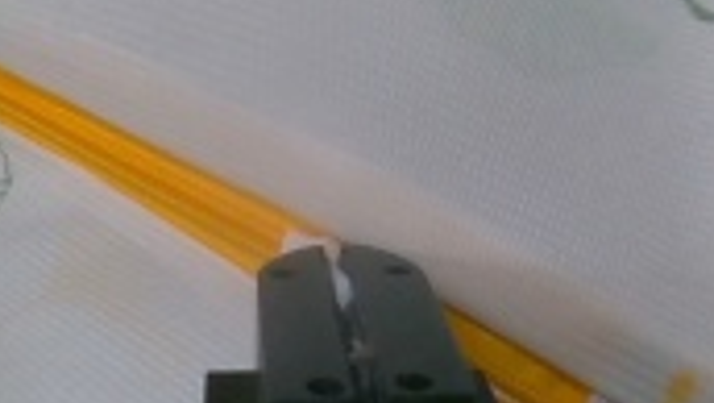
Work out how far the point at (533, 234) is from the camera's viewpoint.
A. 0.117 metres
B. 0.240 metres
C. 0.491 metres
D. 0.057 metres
A
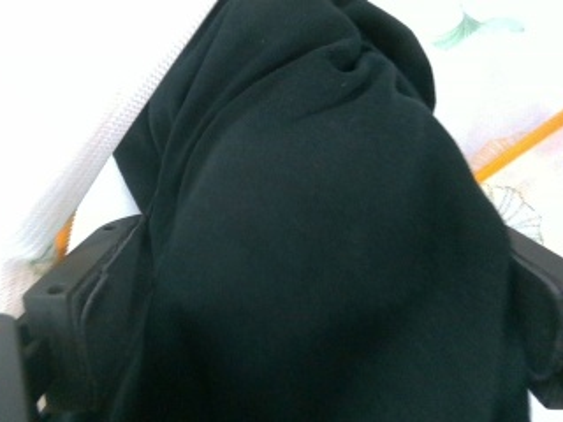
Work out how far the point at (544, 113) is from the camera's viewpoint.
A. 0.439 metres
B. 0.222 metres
B
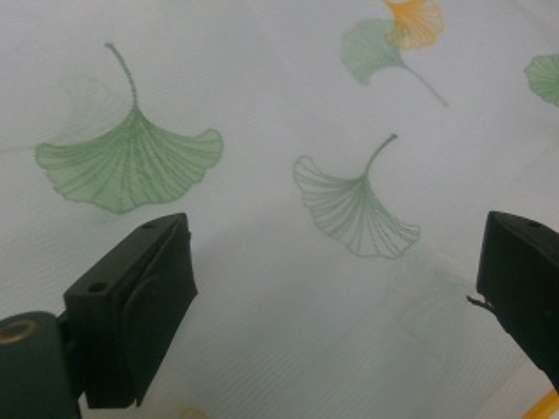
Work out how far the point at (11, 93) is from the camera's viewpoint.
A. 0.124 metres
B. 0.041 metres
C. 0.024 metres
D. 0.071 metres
A
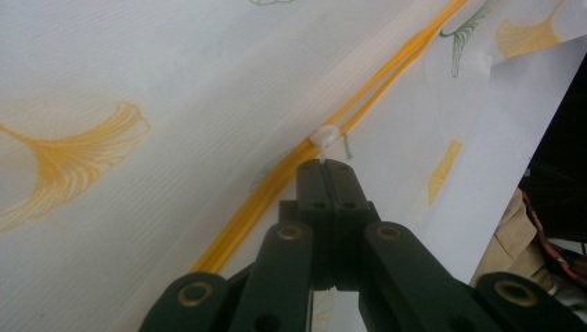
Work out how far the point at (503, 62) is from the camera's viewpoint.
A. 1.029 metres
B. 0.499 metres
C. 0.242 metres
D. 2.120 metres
C
